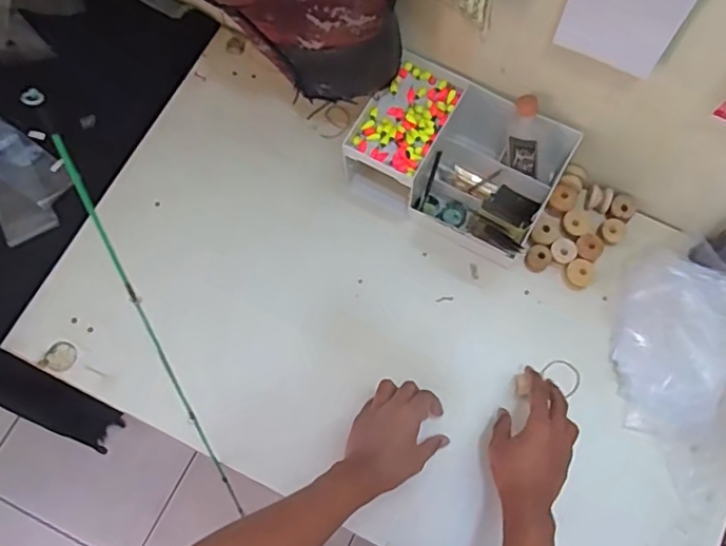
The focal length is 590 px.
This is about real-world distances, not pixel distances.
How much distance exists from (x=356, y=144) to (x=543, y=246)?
9.82 inches

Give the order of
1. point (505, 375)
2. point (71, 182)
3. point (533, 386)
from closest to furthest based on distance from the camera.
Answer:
point (533, 386)
point (505, 375)
point (71, 182)

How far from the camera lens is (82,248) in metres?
0.725

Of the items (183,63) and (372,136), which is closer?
(372,136)

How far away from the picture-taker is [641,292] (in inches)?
26.64

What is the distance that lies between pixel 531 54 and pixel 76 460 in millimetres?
1240

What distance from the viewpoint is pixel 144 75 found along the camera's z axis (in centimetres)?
79.6

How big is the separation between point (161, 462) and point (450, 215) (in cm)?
91.8

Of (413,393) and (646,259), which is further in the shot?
(646,259)

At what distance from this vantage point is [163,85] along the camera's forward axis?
796mm

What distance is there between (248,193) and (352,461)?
37.5 centimetres

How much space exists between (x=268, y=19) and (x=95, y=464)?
1103mm

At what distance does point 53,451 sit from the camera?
1309mm

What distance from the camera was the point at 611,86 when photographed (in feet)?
1.953

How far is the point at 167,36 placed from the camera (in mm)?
811

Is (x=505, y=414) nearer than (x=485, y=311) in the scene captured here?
Yes

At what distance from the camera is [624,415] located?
64.7 cm

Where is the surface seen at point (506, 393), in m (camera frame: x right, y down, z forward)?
(0.165, 0.139, 0.662)

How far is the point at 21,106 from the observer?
770 mm

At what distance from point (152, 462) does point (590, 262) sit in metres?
1.033

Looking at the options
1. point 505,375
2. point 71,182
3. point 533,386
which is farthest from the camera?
point 71,182

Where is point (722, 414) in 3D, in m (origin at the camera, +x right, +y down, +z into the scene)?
(0.406, 0.160, 0.637)

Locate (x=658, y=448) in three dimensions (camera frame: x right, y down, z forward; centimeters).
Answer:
(33.2, 19.7, 63.5)
